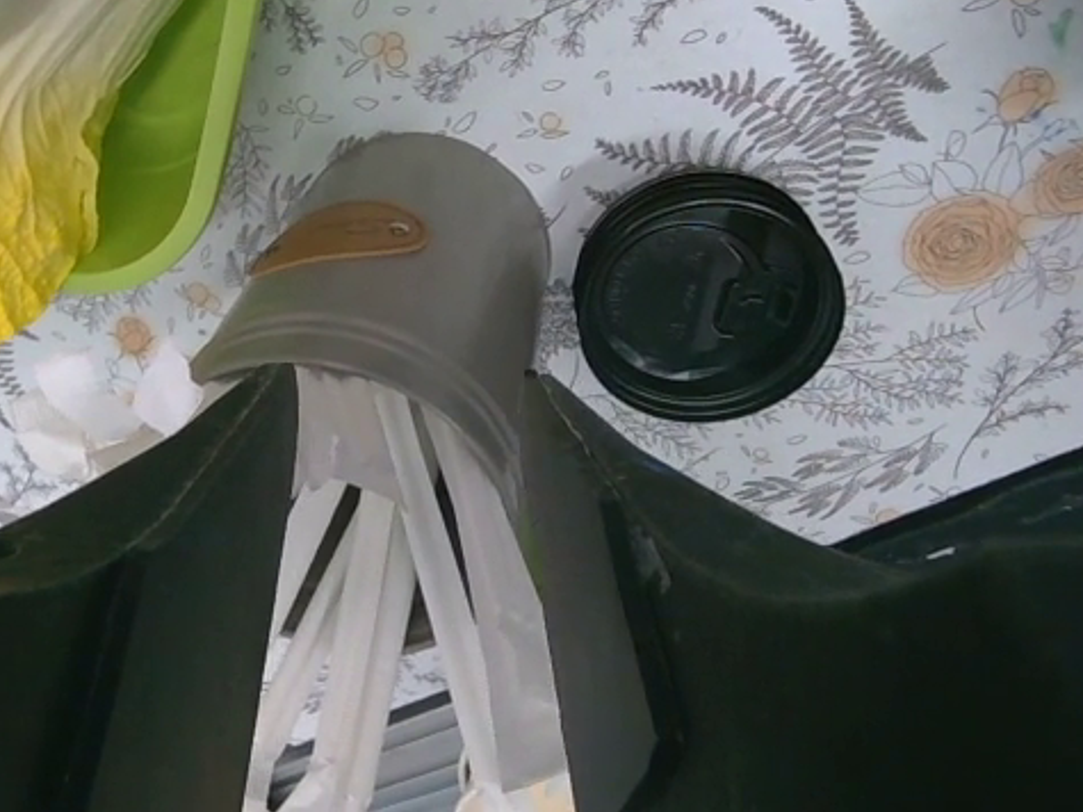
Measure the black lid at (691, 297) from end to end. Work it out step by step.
Actual size ≈ 9.2 cm
Endpoints: (578, 314), (839, 277)
Apparent size = √((839 - 578)² + (314 - 277)²) = 264 px
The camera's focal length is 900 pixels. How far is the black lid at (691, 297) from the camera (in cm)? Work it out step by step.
Depth = focal length × actual size / apparent size = 900 × 9.2 / 264 = 31.4 cm
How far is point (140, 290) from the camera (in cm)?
40.9
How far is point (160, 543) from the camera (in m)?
0.075
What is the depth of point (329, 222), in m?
0.281
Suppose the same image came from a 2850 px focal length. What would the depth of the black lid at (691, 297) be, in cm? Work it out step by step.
Depth = focal length × actual size / apparent size = 2850 × 9.2 / 264 = 99.3 cm
